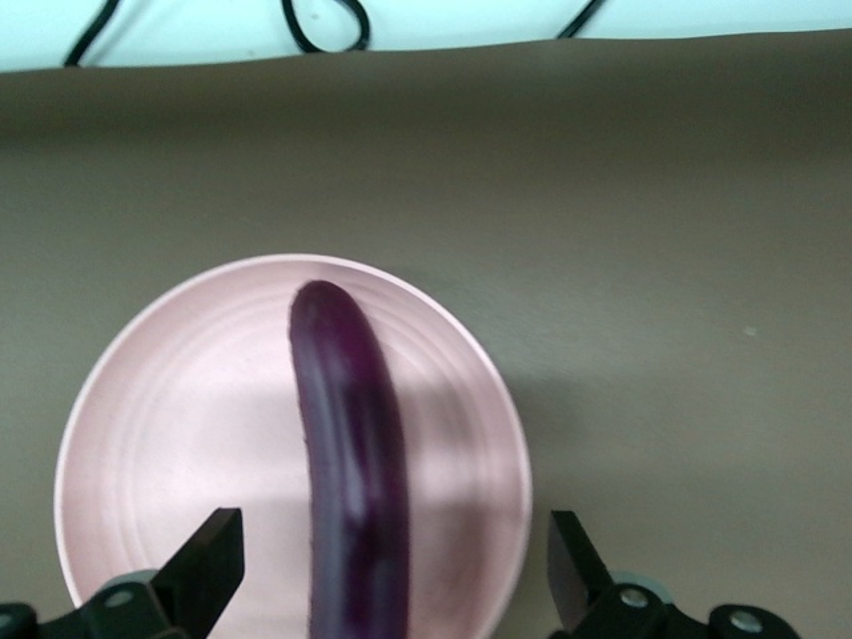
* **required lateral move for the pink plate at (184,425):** left
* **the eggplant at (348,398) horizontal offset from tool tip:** left 0.7 inches
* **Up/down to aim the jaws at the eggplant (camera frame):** up
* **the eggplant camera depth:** 7.2 inches
